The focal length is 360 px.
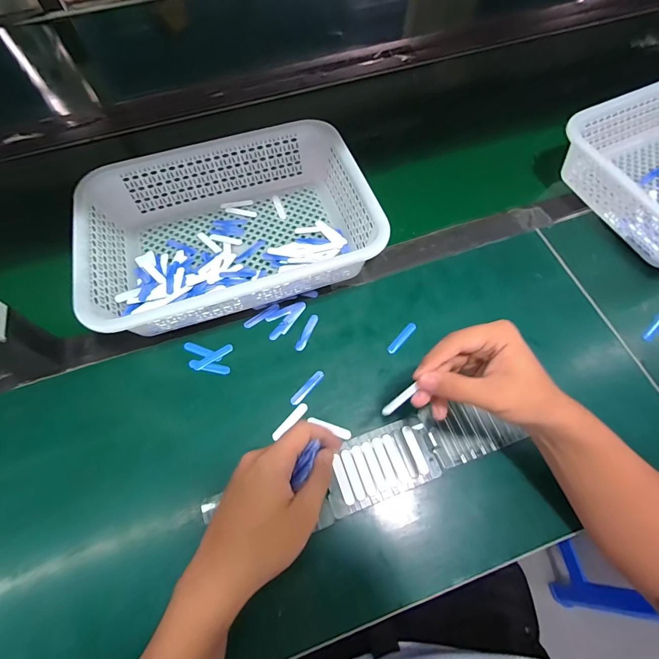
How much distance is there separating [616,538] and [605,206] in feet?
1.442

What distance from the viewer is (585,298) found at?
18.71 inches

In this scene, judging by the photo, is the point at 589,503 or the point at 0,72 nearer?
the point at 589,503

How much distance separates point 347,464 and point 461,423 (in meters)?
0.134

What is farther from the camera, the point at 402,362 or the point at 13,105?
the point at 13,105

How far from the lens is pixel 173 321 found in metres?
0.420

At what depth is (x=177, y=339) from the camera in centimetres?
45.5

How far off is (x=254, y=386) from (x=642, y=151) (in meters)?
0.726

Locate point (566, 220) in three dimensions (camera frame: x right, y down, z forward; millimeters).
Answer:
(349, -161, 525)

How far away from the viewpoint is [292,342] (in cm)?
44.6

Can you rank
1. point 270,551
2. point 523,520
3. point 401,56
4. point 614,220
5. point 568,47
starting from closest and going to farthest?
point 270,551
point 523,520
point 614,220
point 401,56
point 568,47

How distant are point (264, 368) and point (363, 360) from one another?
0.123m

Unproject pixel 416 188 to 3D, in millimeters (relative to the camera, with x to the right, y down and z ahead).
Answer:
(207, -338, 852)

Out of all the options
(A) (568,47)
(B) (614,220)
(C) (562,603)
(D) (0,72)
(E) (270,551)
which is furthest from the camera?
(A) (568,47)

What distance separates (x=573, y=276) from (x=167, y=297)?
0.546m

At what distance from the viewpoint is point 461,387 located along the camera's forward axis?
0.930 ft

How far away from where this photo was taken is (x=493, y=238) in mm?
515

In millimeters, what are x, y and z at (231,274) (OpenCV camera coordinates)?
(-134, -76, 487)

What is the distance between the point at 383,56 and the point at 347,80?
91mm

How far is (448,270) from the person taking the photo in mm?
488

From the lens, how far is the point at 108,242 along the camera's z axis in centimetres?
47.2

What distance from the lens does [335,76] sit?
0.717 metres

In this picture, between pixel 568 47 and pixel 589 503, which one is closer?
pixel 589 503
